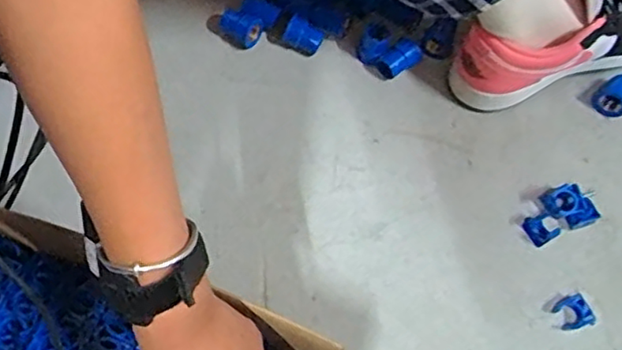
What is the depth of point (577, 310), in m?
0.55
